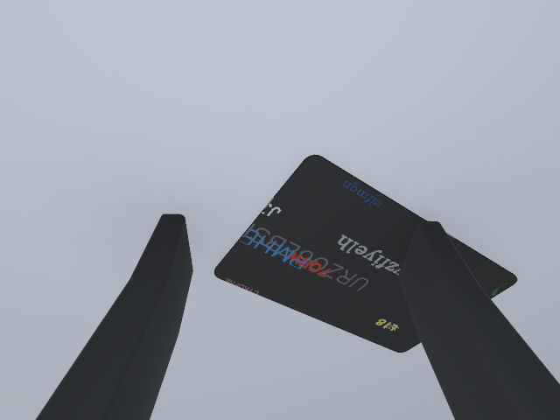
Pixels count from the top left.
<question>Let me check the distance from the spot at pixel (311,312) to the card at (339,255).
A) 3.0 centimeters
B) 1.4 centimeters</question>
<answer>A</answer>
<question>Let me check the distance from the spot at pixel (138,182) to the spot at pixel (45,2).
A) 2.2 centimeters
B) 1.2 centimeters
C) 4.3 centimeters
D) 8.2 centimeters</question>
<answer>C</answer>
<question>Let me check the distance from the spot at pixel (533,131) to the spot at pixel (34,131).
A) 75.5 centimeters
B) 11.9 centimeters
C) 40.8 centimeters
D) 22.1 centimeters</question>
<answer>B</answer>
